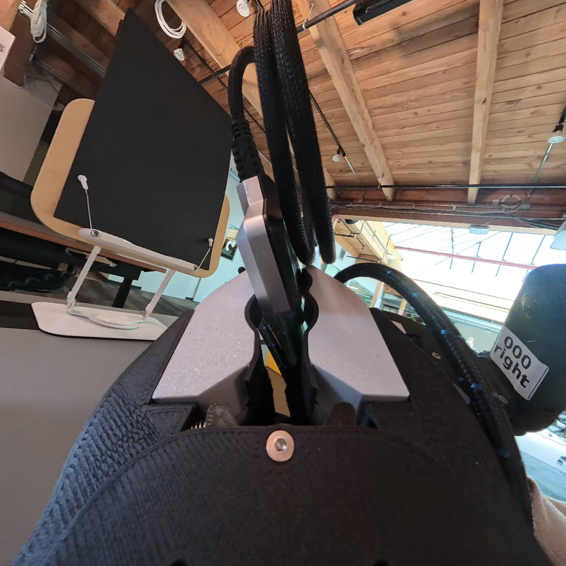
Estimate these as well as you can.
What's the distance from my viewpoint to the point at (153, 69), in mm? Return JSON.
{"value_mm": 481}
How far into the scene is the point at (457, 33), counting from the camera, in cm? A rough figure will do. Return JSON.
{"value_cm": 202}
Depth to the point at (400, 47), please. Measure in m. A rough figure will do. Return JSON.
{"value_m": 2.28}
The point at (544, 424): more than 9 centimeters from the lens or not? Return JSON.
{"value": true}
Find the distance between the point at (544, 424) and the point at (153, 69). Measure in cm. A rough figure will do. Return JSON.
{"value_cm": 75}
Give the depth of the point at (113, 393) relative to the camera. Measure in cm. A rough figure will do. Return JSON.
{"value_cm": 6}
